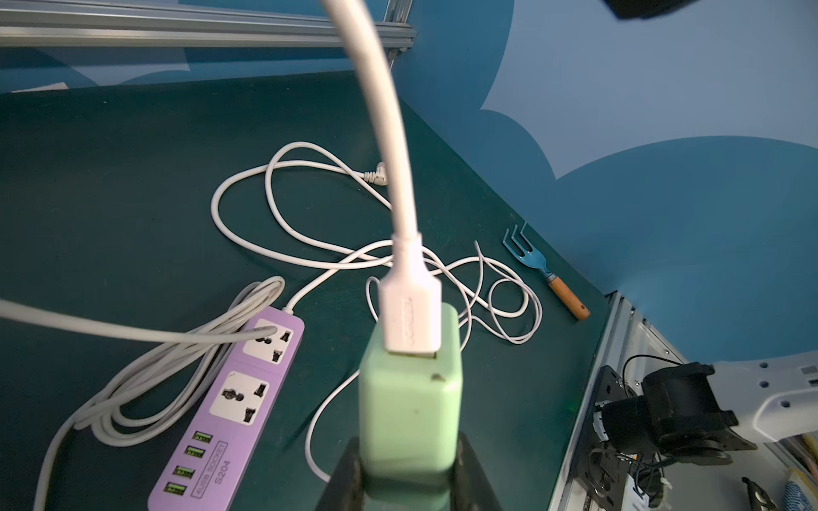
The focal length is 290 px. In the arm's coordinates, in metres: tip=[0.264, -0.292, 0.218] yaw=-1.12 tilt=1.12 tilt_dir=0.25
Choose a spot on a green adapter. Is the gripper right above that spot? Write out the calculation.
Green adapter: pixel (410, 387)
Where the gripper would land: (403, 440)
Offset right in the image ~ -0.013 m (as if seen from straight overhead; perspective puts the point's pixel right of the landing spot)
Offset up in the image ~ 0.006 m
Image right, in the arm's axes = (cos(yaw), sin(yaw)) = (cos(-1.12), sin(-1.12)) = (0.436, -0.900)
Image up, in the arm's axes = (-sin(yaw), cos(yaw)) = (0.900, 0.436)
Move = offset right * image right + offset up * image up = -0.013 * (0.436, -0.900) + 0.006 * (0.900, 0.436) = (0.000, 0.014) m
New position = tip + move = (0.264, -0.292) + (0.000, 0.014) = (0.264, -0.278) m
Length of the move = sqrt(0.000**2 + 0.014**2) = 0.014 m
Lined up (within 0.02 m)? 0.014 < 0.02, so yes
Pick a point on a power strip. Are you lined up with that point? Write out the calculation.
Power strip: pixel (200, 480)
Where the gripper would land: (403, 440)
Offset right in the image ~ -0.081 m
Offset up in the image ~ -0.006 m
Image right, in the arm's axes = (cos(yaw), sin(yaw)) = (cos(-1.12), sin(-1.12)) = (0.436, -0.900)
Image up, in the arm's axes = (-sin(yaw), cos(yaw)) = (0.900, 0.436)
Move = offset right * image right + offset up * image up = -0.081 * (0.436, -0.900) + (-0.006) * (0.900, 0.436) = (-0.041, 0.070) m
New position = tip + move = (0.264, -0.292) + (-0.041, 0.070) = (0.223, -0.222) m
Length of the move = sqrt((-0.041)**2 + 0.070**2) = 0.081 m
Lined up (within 0.02 m)? 0.081 >= 0.02, so no
